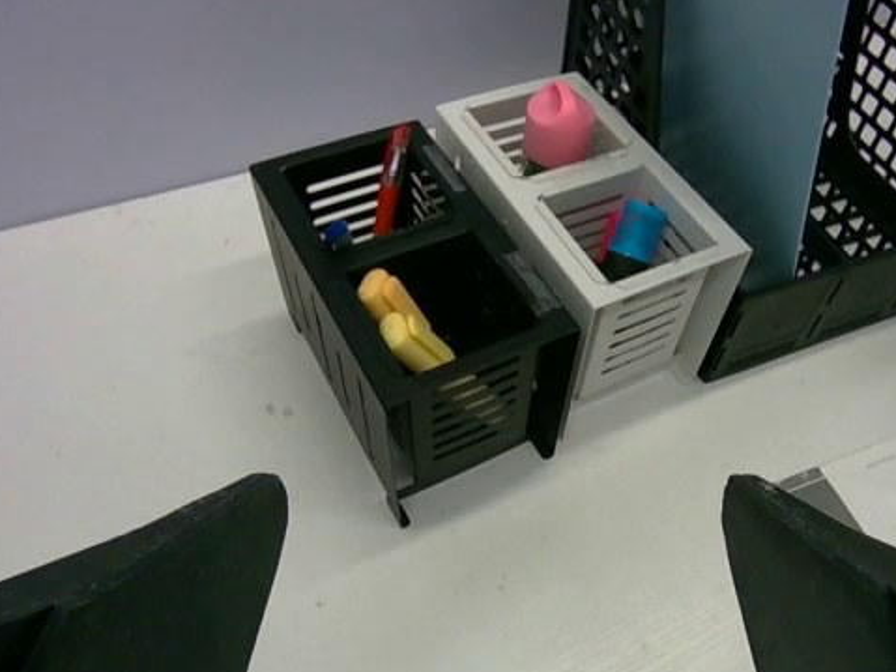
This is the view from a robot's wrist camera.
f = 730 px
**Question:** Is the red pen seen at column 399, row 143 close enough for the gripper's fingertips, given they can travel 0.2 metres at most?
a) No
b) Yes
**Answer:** a

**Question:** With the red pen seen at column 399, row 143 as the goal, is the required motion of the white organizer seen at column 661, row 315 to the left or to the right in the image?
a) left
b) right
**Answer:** a

